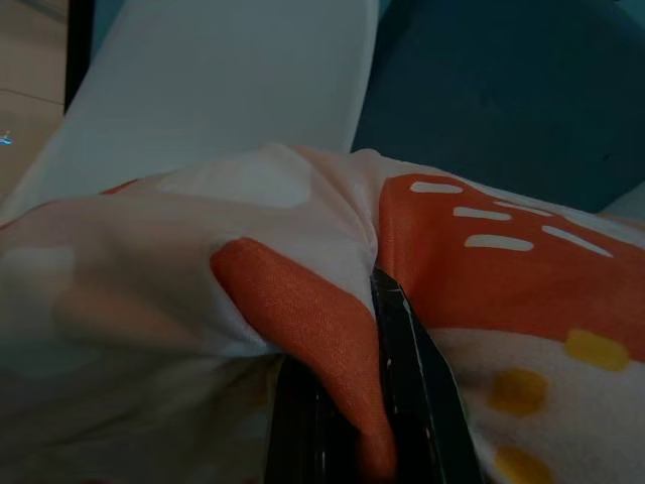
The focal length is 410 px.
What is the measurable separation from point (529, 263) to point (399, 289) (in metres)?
0.03

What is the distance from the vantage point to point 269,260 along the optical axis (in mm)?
66

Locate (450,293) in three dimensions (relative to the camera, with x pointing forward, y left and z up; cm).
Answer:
(9.6, -3.0, -1.2)

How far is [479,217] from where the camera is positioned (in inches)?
4.72

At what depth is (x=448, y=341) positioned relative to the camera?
86 millimetres

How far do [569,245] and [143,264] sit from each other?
100mm

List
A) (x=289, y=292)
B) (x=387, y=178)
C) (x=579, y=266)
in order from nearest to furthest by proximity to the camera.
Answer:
(x=289, y=292)
(x=579, y=266)
(x=387, y=178)

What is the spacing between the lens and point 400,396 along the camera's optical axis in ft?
0.21

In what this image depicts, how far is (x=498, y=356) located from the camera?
78 millimetres

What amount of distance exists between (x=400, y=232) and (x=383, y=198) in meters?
0.01

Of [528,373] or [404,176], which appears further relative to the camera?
[404,176]

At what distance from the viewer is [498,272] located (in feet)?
0.31

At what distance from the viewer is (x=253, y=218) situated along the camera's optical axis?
93 millimetres

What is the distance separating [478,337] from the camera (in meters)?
0.08

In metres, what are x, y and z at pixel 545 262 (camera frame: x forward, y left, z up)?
(0.096, -0.052, -0.005)

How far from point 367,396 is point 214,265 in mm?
32

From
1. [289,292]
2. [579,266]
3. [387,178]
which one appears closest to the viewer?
[289,292]

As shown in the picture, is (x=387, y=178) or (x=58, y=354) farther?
(x=387, y=178)

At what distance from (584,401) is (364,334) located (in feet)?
0.13

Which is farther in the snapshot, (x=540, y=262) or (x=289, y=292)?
(x=540, y=262)

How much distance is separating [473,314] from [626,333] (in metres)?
0.03

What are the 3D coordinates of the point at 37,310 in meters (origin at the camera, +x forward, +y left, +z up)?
(0.085, 0.060, -0.014)

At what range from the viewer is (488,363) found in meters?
0.08
